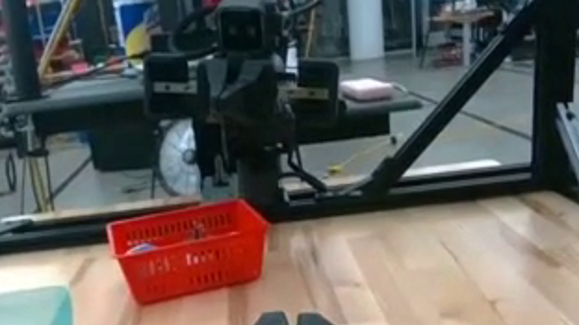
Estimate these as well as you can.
how far is it the spot at (23,246) to the spot at (487,298)
(Unit: mm)
516 mm.
Depth reading at the spot at (203,225) (mm)?
620 mm.
What's the distance between the spot at (453,324) and the spot at (169,103) (mm)?
348 mm.
Quick one: depth of the spot at (175,80) (mm)?
610 mm.
How much distance separates the camera from the spot at (487,298) (mm)?
488 mm.
